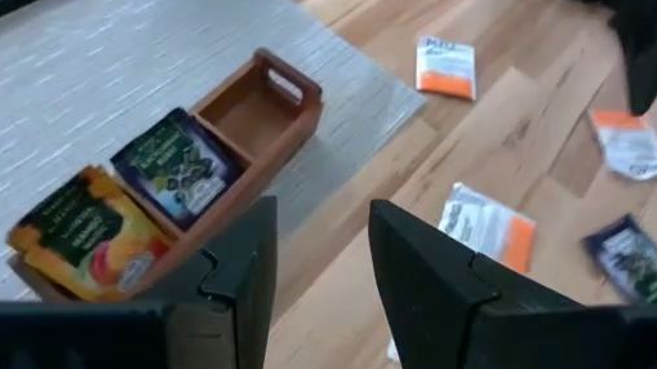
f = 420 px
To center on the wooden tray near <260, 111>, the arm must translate left.
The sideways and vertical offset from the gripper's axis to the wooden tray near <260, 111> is 43mm left and 49mm down.
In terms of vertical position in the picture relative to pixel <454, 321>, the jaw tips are further up.
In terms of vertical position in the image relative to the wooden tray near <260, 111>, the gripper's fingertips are further down.
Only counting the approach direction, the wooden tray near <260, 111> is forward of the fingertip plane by 288mm.
